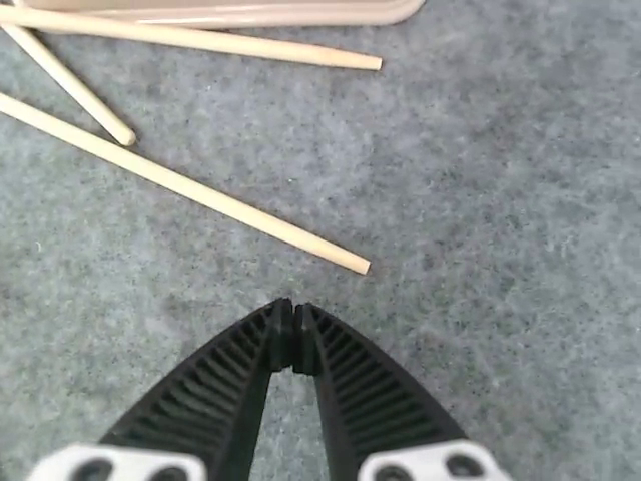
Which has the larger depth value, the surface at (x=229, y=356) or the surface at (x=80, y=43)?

the surface at (x=80, y=43)

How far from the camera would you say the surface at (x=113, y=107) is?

152 millimetres

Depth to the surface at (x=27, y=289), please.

143 millimetres

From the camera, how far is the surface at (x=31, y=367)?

140 millimetres

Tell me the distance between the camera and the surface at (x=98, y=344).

140 millimetres

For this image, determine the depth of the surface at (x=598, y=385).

136 millimetres

